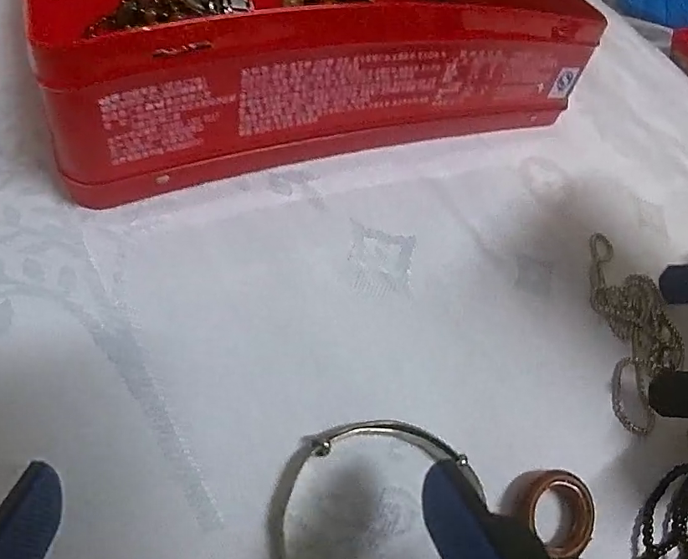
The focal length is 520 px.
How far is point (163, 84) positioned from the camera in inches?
5.40

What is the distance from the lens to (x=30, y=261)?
5.82 inches

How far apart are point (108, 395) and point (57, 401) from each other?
0.051 ft

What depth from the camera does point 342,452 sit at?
138mm

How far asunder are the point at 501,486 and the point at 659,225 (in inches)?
6.96

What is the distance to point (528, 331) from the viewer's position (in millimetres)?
176

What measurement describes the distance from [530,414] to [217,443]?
0.100 meters

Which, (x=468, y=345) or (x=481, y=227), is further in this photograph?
(x=481, y=227)

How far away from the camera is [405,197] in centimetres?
19.7

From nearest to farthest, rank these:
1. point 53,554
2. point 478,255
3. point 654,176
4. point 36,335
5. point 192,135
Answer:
point 53,554, point 36,335, point 192,135, point 478,255, point 654,176

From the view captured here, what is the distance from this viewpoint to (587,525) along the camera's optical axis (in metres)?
0.135

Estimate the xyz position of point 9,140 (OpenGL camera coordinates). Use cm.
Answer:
(-13.4, 6.2, -17.5)

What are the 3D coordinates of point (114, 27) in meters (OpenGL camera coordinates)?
(-0.110, 0.134, -0.224)

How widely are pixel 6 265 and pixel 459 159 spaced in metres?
0.184

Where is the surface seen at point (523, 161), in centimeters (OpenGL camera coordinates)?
(8.6, 5.6, -22.9)

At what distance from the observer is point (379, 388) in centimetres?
15.1

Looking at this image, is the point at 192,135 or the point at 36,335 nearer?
the point at 36,335

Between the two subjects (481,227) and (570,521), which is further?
(481,227)

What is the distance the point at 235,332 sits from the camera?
0.495ft

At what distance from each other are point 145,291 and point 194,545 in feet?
0.257

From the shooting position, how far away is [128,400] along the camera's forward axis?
0.432ft

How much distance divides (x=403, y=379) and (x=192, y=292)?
70 mm

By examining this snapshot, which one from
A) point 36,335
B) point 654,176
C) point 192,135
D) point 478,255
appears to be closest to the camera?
point 36,335
